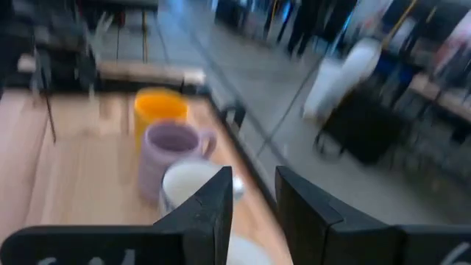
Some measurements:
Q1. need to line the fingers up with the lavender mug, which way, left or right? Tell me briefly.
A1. In this image, the lavender mug sits on the gripper's left.

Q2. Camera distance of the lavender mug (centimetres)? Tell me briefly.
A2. The lavender mug is at a depth of 36.1 centimeters.

